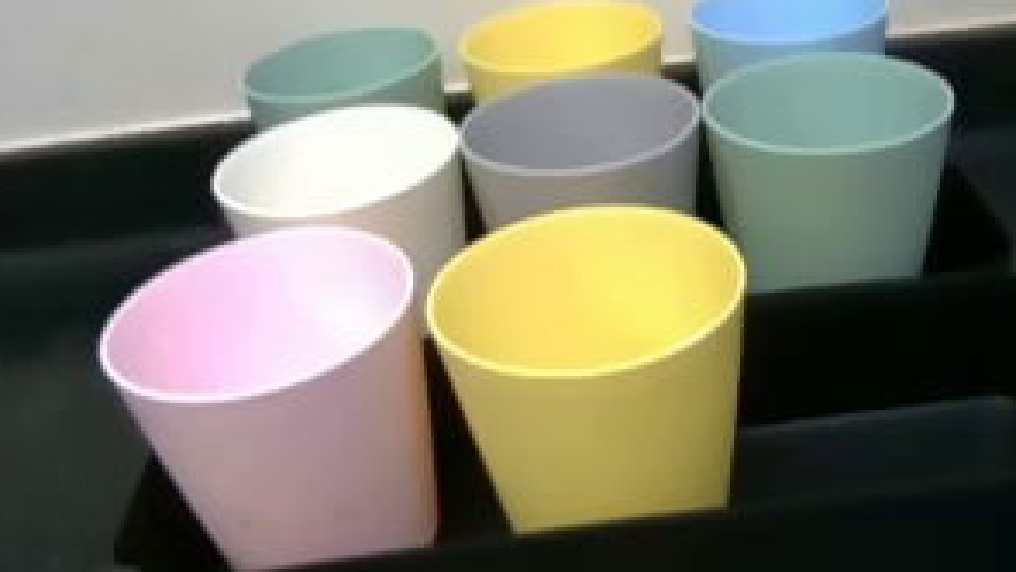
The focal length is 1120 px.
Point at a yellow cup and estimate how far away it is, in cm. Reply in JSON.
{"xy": [583, 301], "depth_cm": 30.0}
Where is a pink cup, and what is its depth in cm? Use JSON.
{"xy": [263, 335], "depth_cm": 29.8}
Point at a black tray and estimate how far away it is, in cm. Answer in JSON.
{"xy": [952, 411], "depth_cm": 34.3}
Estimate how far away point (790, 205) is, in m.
0.337
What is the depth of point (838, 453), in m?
0.334
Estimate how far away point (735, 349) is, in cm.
26.1
